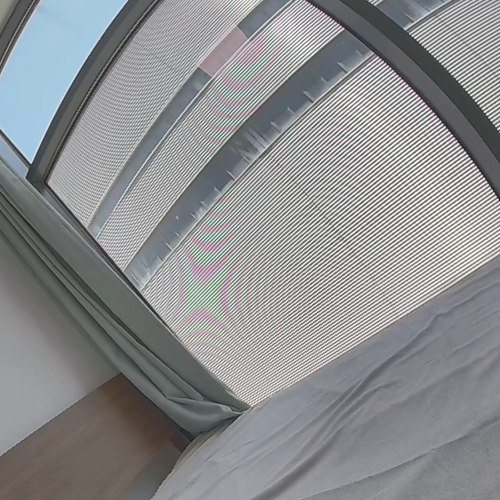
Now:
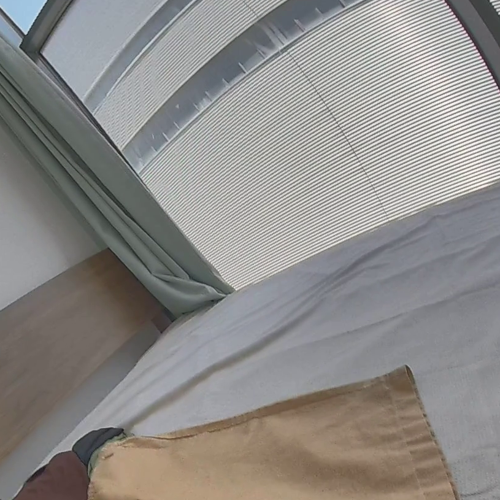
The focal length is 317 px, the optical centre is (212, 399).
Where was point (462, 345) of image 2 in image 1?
[491, 497]
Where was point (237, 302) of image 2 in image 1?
[252, 423]
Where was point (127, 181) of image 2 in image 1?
[134, 306]
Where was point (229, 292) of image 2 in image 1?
[243, 410]
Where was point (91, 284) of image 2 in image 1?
[107, 410]
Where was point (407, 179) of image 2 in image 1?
[402, 275]
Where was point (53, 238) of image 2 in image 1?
[69, 366]
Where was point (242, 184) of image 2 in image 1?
[245, 304]
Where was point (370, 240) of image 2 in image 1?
[378, 348]
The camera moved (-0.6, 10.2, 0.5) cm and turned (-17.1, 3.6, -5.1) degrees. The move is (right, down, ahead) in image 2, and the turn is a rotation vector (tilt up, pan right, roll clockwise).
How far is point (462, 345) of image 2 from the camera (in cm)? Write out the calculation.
Same point in image 1: (491, 497)
Lens distortion: too large to triangulate
Depth by eye ≈ 28.7 cm
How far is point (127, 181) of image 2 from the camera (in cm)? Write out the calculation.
Same point in image 1: (134, 306)
Lens distortion: too large to triangulate
Depth by eye ≈ 109.0 cm
